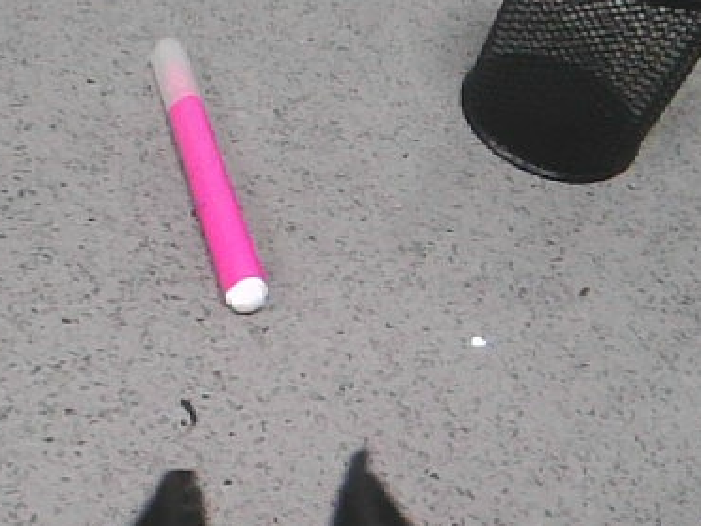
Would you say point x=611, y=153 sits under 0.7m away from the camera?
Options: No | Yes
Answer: Yes
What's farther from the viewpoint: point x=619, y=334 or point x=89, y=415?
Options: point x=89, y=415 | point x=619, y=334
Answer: point x=619, y=334
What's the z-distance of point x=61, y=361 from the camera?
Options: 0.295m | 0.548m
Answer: 0.295m
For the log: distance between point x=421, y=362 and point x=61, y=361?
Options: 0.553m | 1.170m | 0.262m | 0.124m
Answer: 0.124m
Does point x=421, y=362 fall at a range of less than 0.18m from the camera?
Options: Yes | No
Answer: No
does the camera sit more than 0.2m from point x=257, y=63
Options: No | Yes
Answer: Yes
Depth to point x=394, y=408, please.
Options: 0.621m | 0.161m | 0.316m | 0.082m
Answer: 0.316m
